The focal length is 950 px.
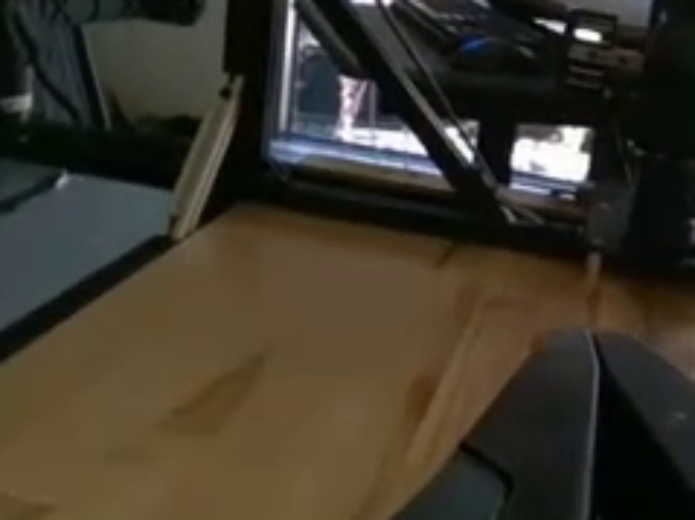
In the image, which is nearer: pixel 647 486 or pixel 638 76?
pixel 647 486

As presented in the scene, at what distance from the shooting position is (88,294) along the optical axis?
2.099ft

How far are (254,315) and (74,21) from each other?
43.6 centimetres

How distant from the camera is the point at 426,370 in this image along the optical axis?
0.576 m

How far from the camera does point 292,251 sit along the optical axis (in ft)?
2.421

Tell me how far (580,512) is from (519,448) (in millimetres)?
11

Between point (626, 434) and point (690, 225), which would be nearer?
point (626, 434)

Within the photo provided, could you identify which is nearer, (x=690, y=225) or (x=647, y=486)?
(x=647, y=486)

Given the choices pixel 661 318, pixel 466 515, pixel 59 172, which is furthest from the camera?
pixel 59 172

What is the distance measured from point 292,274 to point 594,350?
0.602m

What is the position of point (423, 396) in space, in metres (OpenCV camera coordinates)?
(0.045, 0.078, 0.546)

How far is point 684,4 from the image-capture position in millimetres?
580

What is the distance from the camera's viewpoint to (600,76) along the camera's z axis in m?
0.604

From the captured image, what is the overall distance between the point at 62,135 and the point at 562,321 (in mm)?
498

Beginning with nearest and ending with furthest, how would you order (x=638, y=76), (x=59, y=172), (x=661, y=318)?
1. (x=638, y=76)
2. (x=661, y=318)
3. (x=59, y=172)

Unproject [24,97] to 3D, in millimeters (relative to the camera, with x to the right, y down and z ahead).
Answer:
(-285, -149, 907)

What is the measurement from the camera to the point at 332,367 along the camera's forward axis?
22.56 inches

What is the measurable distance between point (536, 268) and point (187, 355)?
0.298 meters

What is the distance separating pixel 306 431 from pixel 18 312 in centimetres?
21.0

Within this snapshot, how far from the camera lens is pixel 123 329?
600 millimetres

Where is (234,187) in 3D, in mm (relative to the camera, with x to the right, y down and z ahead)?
(-91, -62, 825)

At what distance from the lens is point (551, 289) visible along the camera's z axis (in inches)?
27.86

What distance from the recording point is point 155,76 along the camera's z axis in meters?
3.864
